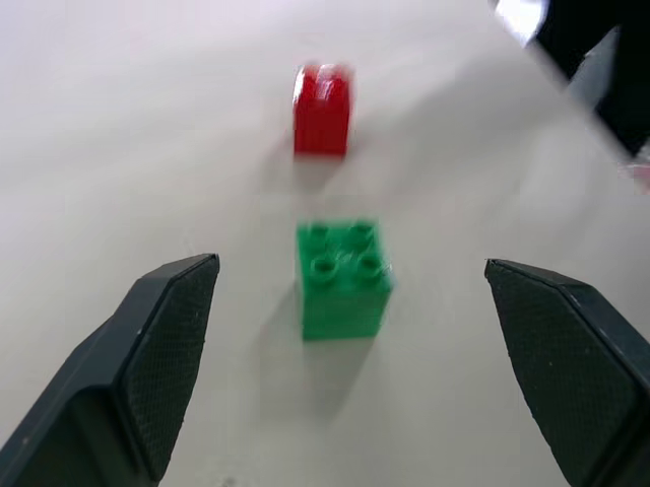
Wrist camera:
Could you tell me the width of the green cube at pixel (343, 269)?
3.6 cm

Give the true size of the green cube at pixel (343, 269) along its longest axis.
5.2 cm

